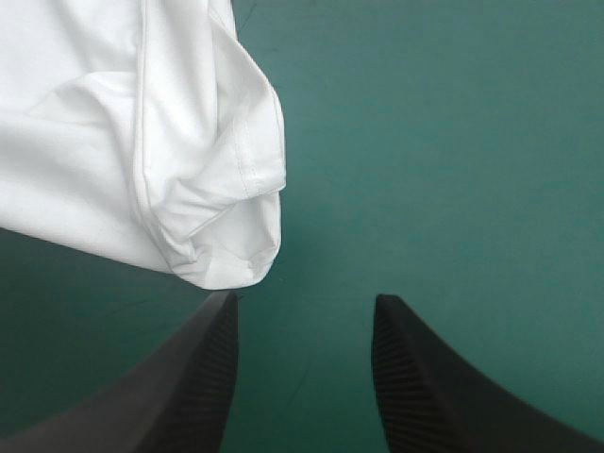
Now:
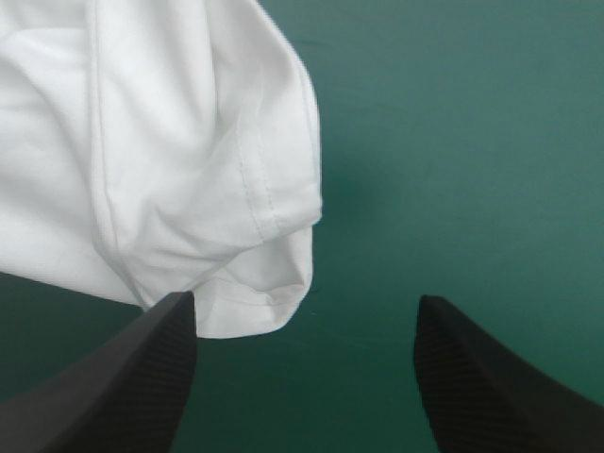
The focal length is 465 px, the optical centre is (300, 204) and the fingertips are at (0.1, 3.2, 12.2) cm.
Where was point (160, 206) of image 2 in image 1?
[180, 176]
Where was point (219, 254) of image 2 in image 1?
[219, 204]
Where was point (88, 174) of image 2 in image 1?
[131, 162]
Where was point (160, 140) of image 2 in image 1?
[180, 140]
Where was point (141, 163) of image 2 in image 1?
[166, 156]
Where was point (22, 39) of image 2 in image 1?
[92, 77]
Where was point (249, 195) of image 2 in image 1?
[240, 164]
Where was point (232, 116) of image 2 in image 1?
[229, 120]
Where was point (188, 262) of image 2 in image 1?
[198, 210]
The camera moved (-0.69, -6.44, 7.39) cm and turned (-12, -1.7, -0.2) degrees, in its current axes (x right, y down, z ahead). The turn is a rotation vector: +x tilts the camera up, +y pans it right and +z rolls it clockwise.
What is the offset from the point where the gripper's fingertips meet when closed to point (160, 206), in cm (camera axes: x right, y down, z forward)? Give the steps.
Same point in image 1: (180, 176)
Lens distortion: small
Without the rotation = (180, 176) rotated by (12, 1.7, 0.2) degrees = (191, 76)
Disparity in y = 76 − 206 = -130 px
Pixels from centre = 76 − 204 = -128 px
Depth = (focal length × move down − pixels from centre × move ahead) / disparity = (465 × (-6.44) − (-128) × 7.39) / (-130) = (-2994.6 − (-945.92)) / (-130) = -2048.68 / (-130) = 15.8 cm
Right of the camera = (x − centre x) × depth / focal length = (160 − 300) × 15.8 / 465 = -4.8 cm
Down from the camera = (y − centre y) × depth / focal length = (206 − 204) × 15.8 / 465 = 0.1 cm
From the fingertips = (right, down, depth) − fingertips = (-4.8, 0.1, 15.8) − (0.1, 3.2, 12.2) = (-4.9, -3.1, 3.6) cm
Between the fingers? no
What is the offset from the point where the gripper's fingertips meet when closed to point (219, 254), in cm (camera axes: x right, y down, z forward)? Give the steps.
Same point in image 1: (219, 204)
Lens distortion: small
Without the rotation = (219, 204) rotated by (12, 1.7, 0.2) degrees = (232, 105)
Disparity in y = 105 − 254 = -149 px
Pixels from centre = 105 − 204 = -99 px
Depth = (focal length × move down − pixels from centre × move ahead) / disparity = (465 × (-6.44) − (-99) × 7.39) / (-149) = (-2994.6 − (-731.61)) / (-149) = -2262.99 / (-149) = 15.2 cm
Right of the camera = (x − centre x) × depth / focal length = (219 − 300) × 15.2 / 465 = -2.6 cm
Down from the camera = (y − centre y) × depth / focal length = (254 − 204) × 15.2 / 465 = 1.6 cm
From the fingertips = (right, down, depth) − fingertips = (-2.6, 1.6, 15.2) − (0.1, 3.2, 12.2) = (-2.7, -1.6, 3.0) cm
Between the fingers? no
